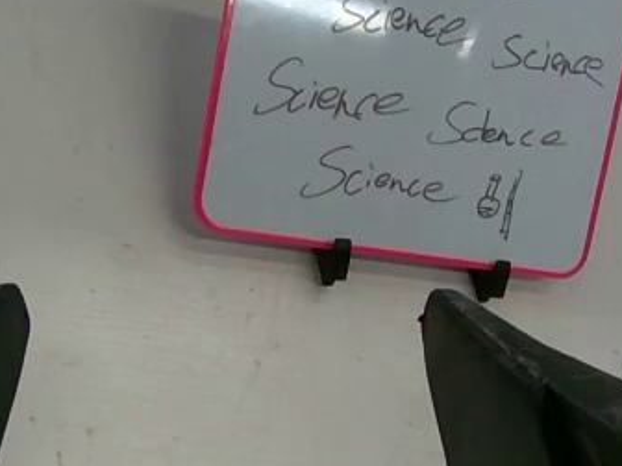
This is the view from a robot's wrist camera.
Tell me whether the jaws would still fall short of the whiteboard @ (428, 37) once pushed 7.9 in along their axis. (Y/N)
Answer: Y
Does the whiteboard sit on the left-hand side of the gripper in this picture? (Y/N)
Answer: N
